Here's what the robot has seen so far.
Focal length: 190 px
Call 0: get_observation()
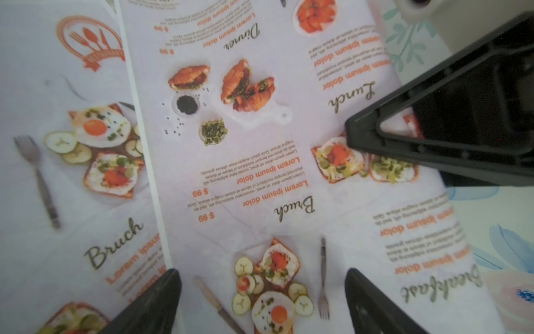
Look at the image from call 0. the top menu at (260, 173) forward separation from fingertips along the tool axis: 43 mm.
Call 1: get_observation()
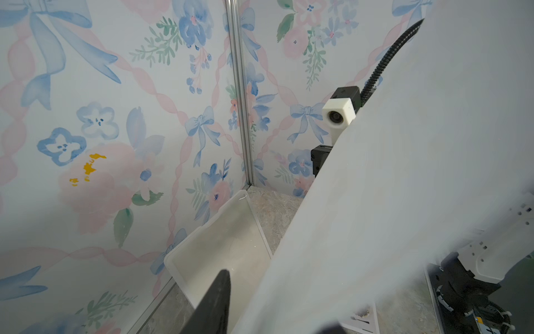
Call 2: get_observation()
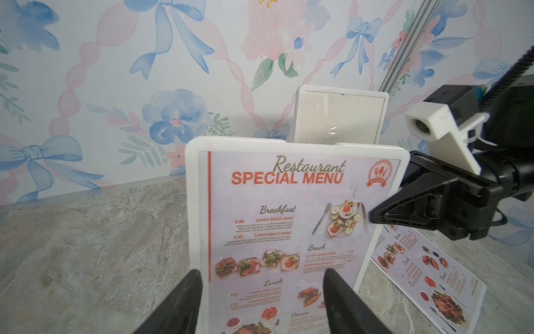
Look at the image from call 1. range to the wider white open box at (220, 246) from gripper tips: 362 mm.
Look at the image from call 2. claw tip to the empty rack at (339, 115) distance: 371 mm.
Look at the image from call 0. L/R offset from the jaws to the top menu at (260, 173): Left: 2 mm.
